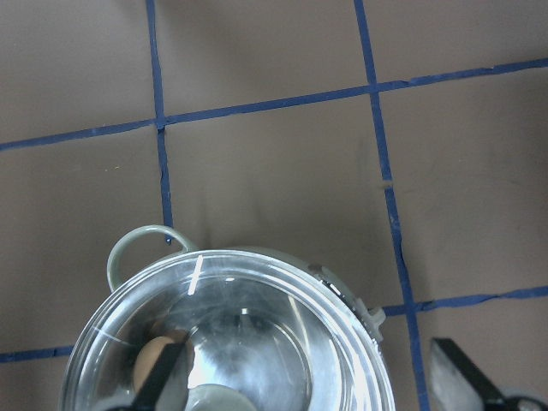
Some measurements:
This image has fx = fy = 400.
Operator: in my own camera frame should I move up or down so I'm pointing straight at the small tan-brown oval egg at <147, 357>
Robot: Down
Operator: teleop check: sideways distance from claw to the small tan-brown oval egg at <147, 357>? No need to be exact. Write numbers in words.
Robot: Five inches to the left
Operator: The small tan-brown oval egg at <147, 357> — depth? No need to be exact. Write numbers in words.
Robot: Fourteen inches
